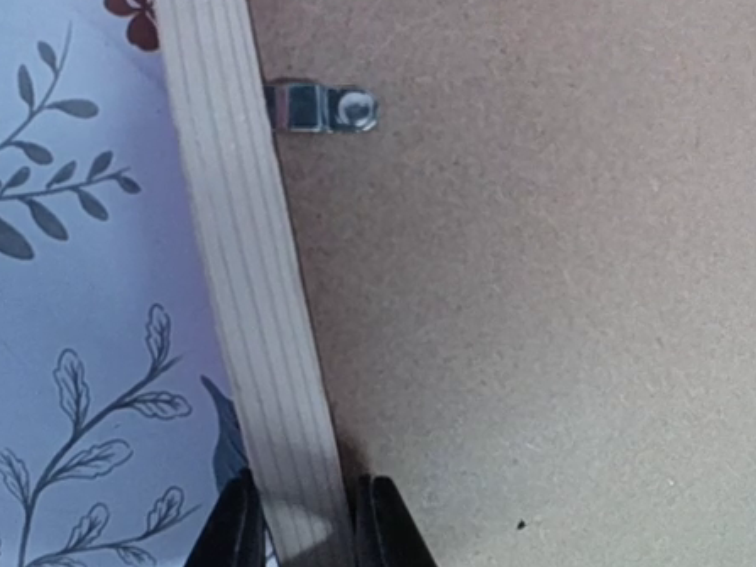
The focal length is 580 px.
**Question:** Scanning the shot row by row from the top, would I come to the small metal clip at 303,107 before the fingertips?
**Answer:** Yes

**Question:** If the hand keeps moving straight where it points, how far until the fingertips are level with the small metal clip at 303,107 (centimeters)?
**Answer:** 3.0

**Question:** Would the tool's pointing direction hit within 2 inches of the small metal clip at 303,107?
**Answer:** No

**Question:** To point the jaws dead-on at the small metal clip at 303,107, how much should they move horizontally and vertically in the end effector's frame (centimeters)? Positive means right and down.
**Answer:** -0.1, -6.2

